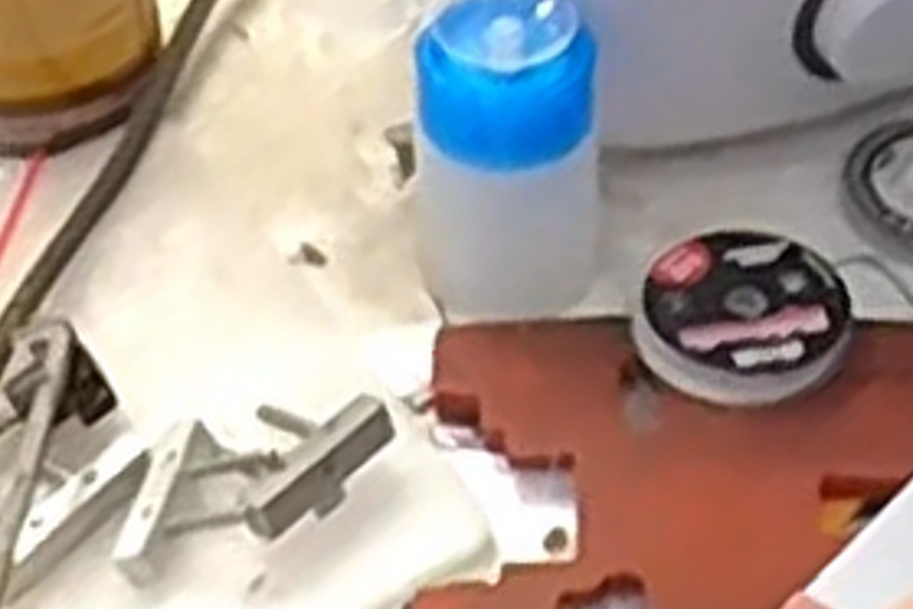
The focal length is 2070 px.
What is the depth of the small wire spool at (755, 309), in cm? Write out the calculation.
Edges: (630, 320), (854, 318)
True span ≈ 5.1 cm
Apparent span = √((854 − 630)² + (320 − 318)²) = 224 px
Distance from the camera = focal length × true span / apparent span = 2070 × 5.1 / 224 = 47.1 cm
